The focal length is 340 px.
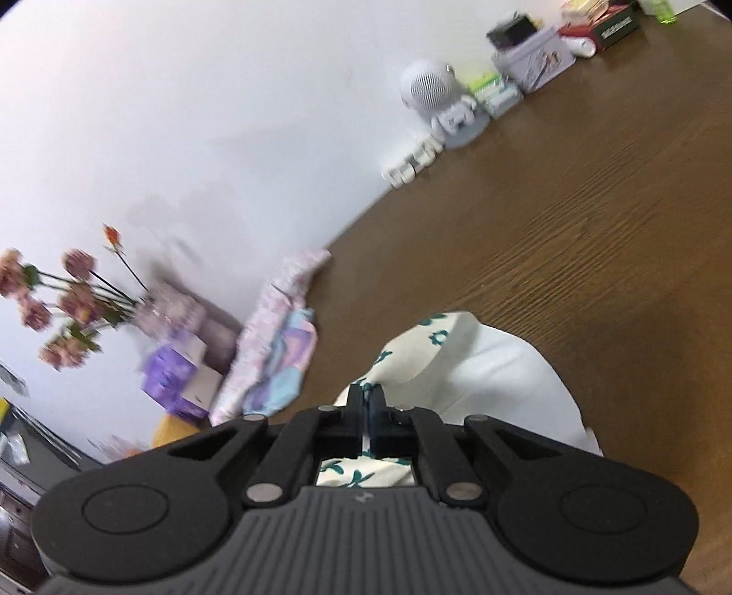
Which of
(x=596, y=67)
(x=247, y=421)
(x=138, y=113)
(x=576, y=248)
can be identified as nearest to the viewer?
(x=247, y=421)

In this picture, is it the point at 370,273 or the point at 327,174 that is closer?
the point at 370,273

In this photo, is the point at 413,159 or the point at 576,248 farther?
the point at 413,159

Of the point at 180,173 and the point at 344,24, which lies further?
the point at 180,173

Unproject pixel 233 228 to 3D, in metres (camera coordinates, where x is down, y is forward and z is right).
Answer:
(-0.159, 0.619, -0.259)

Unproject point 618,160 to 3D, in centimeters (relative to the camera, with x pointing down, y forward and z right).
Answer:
(-11.8, 19.7, 20.0)

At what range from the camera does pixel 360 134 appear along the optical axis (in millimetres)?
496

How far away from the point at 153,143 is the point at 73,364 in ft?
1.624

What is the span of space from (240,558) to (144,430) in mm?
1751

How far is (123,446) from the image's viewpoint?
1533 mm

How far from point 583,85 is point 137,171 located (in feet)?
2.455

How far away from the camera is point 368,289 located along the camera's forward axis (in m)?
0.397

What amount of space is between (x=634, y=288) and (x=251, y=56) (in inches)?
22.11

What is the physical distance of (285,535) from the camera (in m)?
0.044

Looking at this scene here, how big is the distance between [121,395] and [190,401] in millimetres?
862

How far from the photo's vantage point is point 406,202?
45.9 cm

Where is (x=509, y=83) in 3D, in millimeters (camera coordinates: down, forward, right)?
(-313, 366, 198)

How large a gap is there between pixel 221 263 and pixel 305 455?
2.247 feet

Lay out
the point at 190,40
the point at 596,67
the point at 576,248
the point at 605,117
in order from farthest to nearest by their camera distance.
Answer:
the point at 190,40 → the point at 596,67 → the point at 605,117 → the point at 576,248

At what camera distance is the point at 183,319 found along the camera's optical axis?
26.08 inches

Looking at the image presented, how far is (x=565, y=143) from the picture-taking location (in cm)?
25.9

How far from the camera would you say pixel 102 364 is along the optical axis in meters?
0.983

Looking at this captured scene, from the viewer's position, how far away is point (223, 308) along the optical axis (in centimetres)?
76.2
